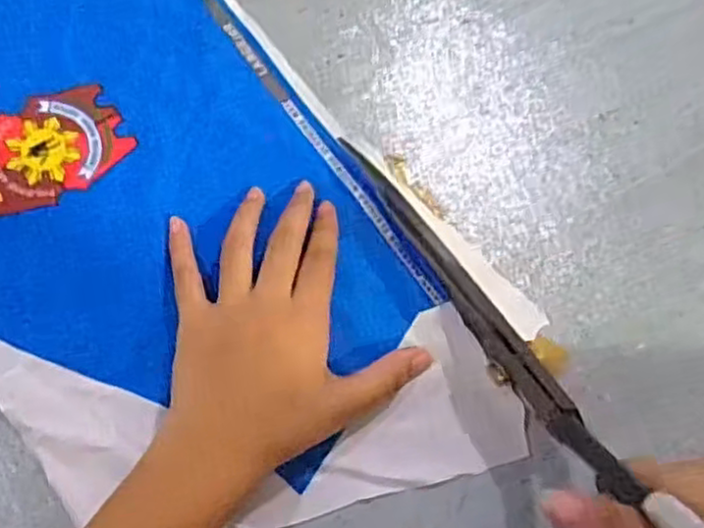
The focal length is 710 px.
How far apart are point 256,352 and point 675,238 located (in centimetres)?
24.3

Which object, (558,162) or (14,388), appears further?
(558,162)

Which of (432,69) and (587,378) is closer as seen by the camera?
(587,378)

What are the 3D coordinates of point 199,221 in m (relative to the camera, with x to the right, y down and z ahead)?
(-0.084, -0.023, 0.379)

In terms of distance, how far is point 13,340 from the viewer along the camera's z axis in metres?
0.34

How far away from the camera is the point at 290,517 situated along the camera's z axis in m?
0.33

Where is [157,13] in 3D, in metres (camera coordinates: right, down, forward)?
(-0.122, -0.154, 0.434)

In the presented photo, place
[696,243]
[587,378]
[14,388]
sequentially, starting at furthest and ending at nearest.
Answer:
[696,243] → [587,378] → [14,388]

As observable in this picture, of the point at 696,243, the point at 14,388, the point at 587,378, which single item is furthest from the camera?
the point at 696,243

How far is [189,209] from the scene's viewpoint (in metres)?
0.38

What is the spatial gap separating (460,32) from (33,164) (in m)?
0.27

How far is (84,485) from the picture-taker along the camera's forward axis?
0.31m

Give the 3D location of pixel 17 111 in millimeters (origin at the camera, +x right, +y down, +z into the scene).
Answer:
(-196, -90, 392)

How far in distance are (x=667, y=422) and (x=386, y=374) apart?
5.63 inches

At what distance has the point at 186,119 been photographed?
1.330 feet

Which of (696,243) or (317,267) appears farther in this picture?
(696,243)

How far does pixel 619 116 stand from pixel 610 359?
150 millimetres

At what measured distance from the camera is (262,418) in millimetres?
311

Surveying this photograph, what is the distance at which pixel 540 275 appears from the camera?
1.340 feet

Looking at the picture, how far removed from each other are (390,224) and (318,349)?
90mm

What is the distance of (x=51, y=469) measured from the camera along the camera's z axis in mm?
313

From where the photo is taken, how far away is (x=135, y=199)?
38.4cm

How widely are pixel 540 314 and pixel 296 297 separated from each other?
13.3 cm
